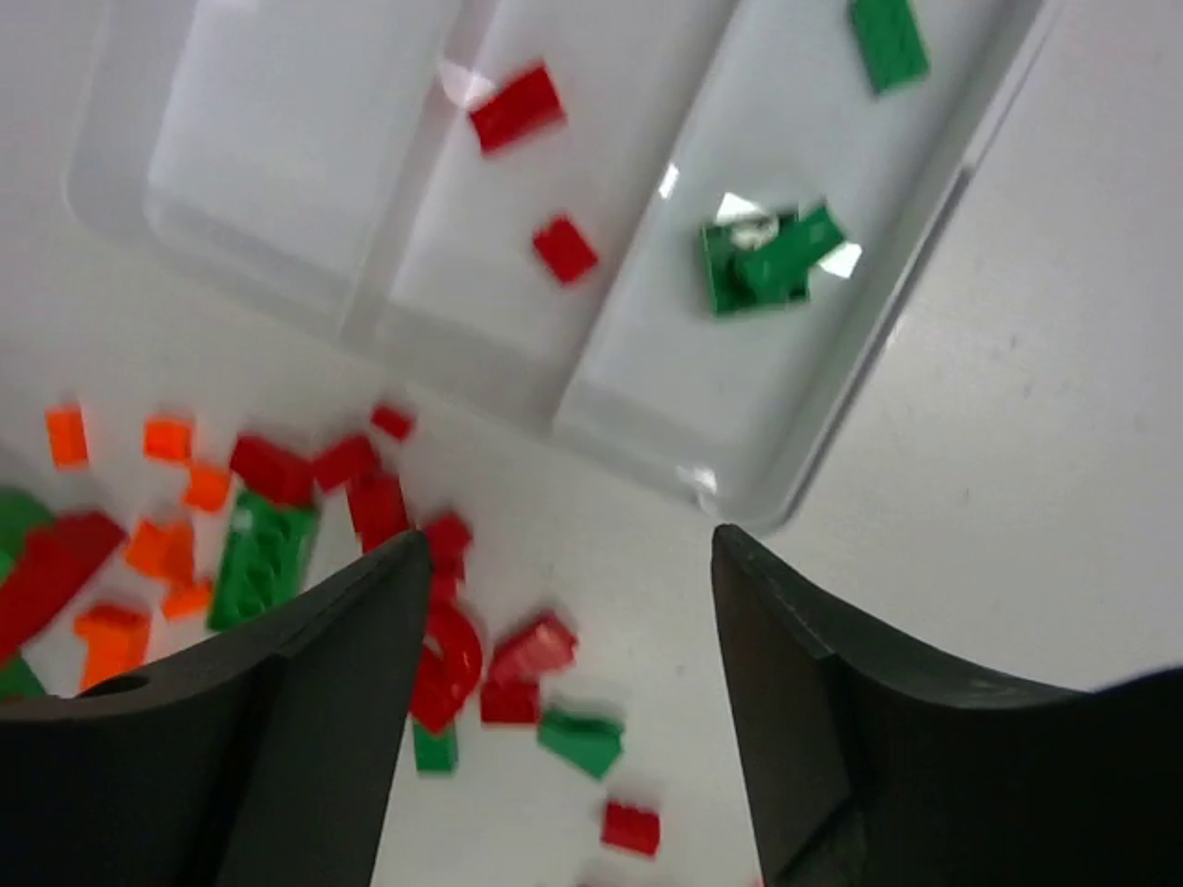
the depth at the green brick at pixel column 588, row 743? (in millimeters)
about 293 millimeters
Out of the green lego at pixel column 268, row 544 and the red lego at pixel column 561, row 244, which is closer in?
the red lego
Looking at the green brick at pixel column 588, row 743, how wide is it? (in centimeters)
about 1.9 centimeters
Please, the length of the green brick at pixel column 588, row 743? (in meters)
about 0.033 meters
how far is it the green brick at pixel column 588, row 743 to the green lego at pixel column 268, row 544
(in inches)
about 5.9 inches
